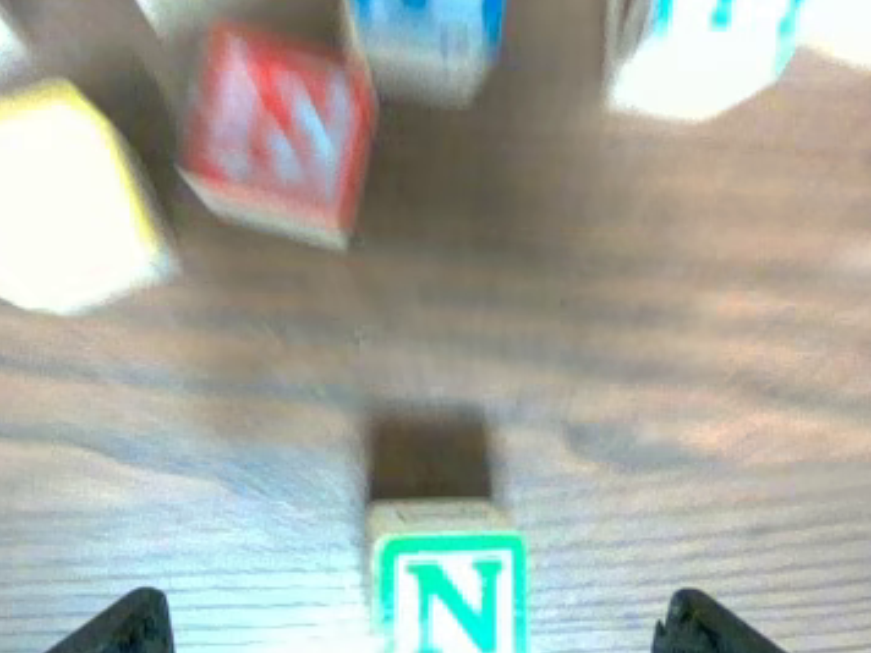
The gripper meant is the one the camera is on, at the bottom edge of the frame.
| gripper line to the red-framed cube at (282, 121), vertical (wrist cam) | Up 4.6 cm |
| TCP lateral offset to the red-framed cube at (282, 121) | Left 2.3 cm |
